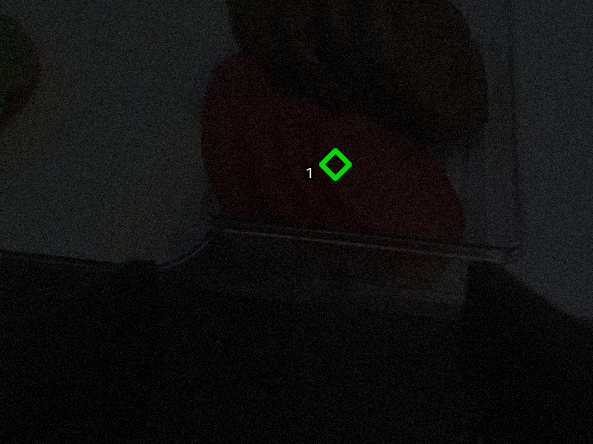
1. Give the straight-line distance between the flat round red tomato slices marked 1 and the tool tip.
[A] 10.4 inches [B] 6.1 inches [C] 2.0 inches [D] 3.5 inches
B
